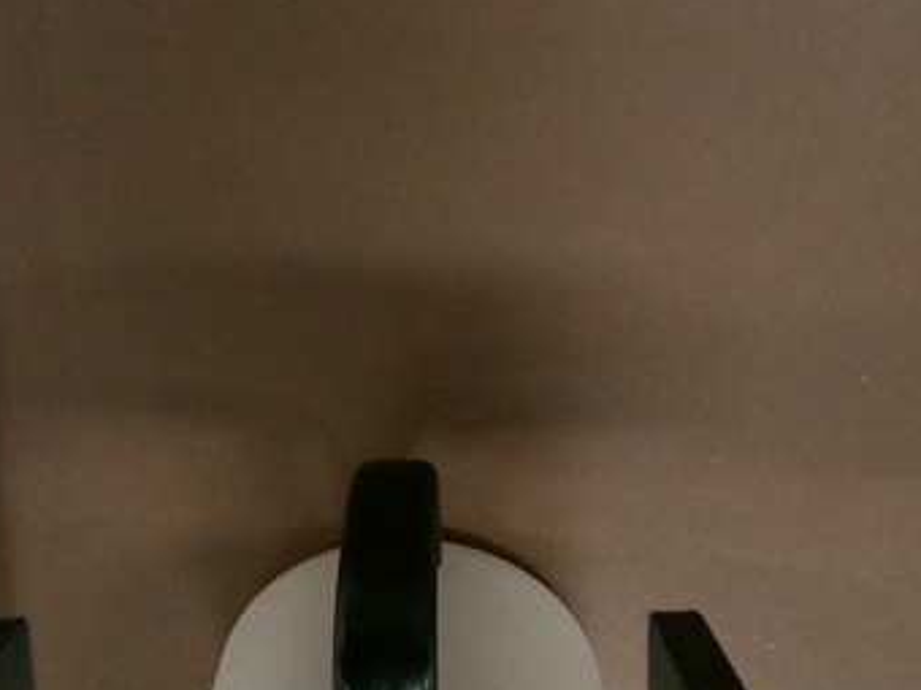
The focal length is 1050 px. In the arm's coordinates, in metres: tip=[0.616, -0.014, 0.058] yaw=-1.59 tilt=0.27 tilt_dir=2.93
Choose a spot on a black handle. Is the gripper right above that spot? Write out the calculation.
Black handle: pixel (386, 596)
Where the gripper would land: (350, 584)
Error right in the image: about 0.006 m
Error up in the image: about -0.001 m
Image right, in the arm's axes = (cos(yaw), sin(yaw)) = (cos(-1.59), sin(-1.59)) = (-0.019, -1.000)
Image up, in the arm's axes = (-sin(yaw), cos(yaw)) = (1.000, -0.019)
Move = error right * image right + error up * image up = 0.006 * (-0.019, -1.000) + (-0.001) * (1.000, -0.019) = (-0.001, -0.006) m
New position = tip + move = (0.616, -0.014) + (-0.001, -0.006) = (0.615, -0.020) m
Length of the move = sqrt((-0.001)^2 + (-0.006)^2) = 0.006 m
Lined up (within 0.02 m)? 0.006 < 0.02, so yes
